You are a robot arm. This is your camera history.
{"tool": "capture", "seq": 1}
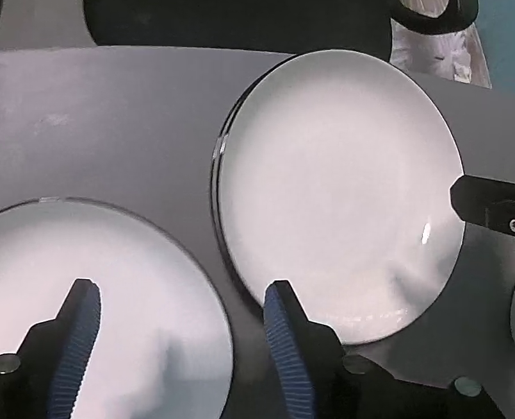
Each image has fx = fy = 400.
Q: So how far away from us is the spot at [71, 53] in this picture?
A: Around 21.6 cm.
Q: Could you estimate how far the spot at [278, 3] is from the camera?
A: It's 50.4 cm away.
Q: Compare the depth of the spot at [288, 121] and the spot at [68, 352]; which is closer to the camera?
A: The spot at [68, 352] sits closer.
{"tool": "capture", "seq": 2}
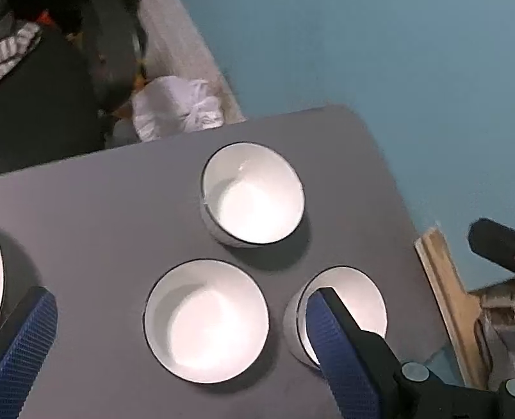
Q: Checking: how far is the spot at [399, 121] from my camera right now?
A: That's 51.4 cm.
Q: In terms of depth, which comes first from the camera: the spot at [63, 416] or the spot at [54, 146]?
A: The spot at [63, 416] is nearer.
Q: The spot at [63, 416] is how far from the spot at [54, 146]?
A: It comes to 45.7 cm.
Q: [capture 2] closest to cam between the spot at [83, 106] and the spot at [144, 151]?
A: It looks like the spot at [144, 151] is nearer.
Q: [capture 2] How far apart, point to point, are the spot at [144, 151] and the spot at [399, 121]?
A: Close to 34.1 cm.
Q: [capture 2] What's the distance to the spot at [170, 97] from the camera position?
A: About 83.3 cm.
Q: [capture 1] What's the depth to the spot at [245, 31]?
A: Estimated at 48.7 cm.
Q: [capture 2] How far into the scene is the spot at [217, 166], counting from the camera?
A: That's 39.5 cm.
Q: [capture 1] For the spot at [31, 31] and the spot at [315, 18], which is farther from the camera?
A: It's the spot at [31, 31].
